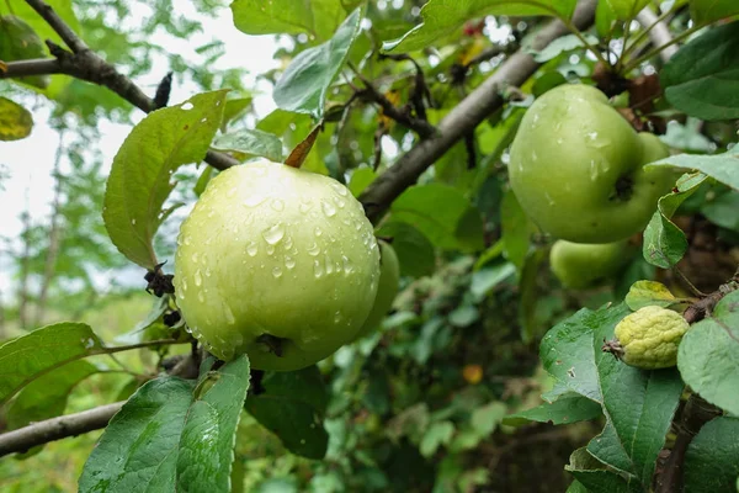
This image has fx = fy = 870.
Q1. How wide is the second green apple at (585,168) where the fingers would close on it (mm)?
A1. About 68 mm.

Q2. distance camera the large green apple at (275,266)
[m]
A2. About 0.291 m.

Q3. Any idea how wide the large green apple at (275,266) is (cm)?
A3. About 7.2 cm.

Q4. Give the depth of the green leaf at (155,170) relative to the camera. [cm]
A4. About 33.2 cm.

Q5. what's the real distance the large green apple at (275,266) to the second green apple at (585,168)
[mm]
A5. About 139 mm.

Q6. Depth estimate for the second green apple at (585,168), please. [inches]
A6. About 13.9 in.

